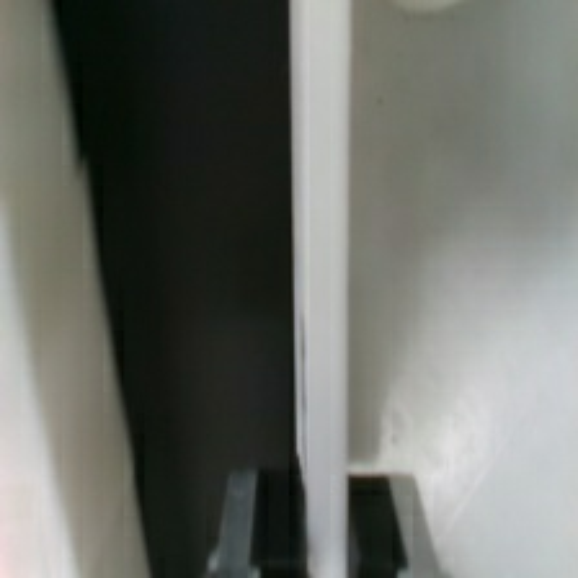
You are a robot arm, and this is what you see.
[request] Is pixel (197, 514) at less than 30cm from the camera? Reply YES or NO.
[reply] YES
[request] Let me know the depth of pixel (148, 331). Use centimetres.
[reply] 10.8
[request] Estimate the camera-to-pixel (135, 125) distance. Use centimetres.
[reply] 9.9
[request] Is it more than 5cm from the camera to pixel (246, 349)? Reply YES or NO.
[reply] YES
